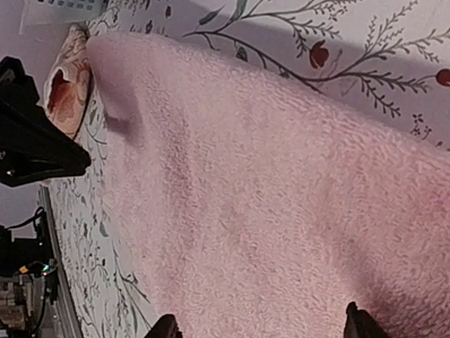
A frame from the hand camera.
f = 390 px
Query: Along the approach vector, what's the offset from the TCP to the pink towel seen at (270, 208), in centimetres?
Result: Roughly 5.6 cm.
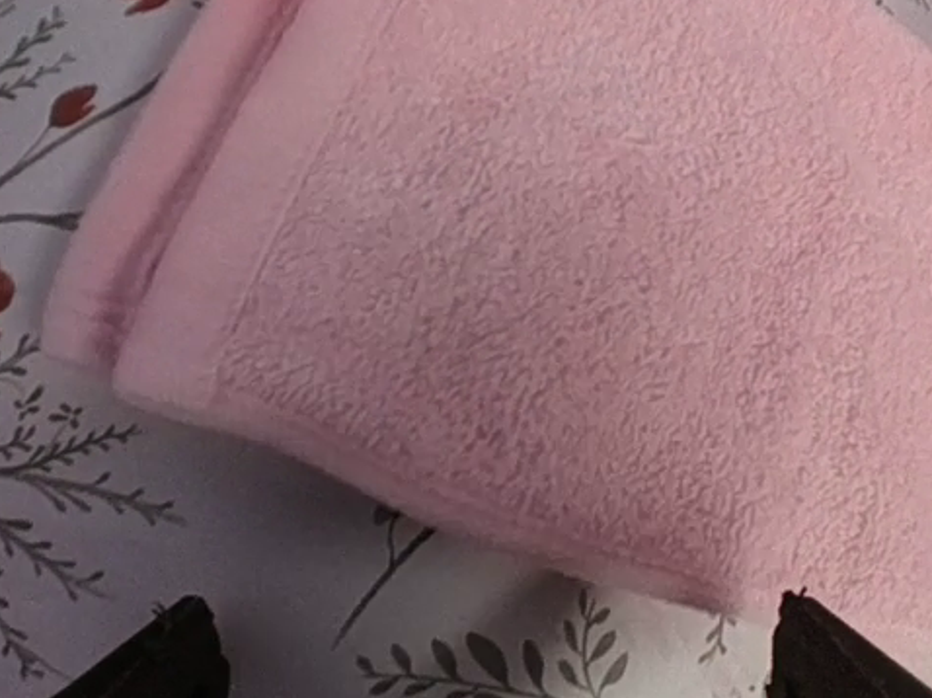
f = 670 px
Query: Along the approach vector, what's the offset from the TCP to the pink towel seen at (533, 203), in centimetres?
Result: Roughly 5.9 cm.
